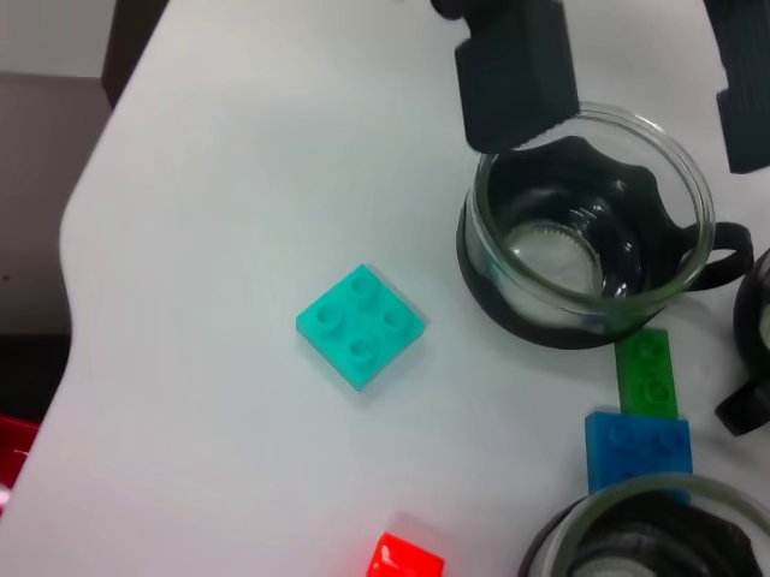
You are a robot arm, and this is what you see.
What is the Euclidean distance between the teal block located at (359, 325) and the green block located at (643, 355) (millimeters)?

95

How wide is the teal block located at (359, 325) from the gripper's point of view (millimeters)?

31

Along the viewing direction, how far away is the green block located at (643, 355) (millimeters)?

245

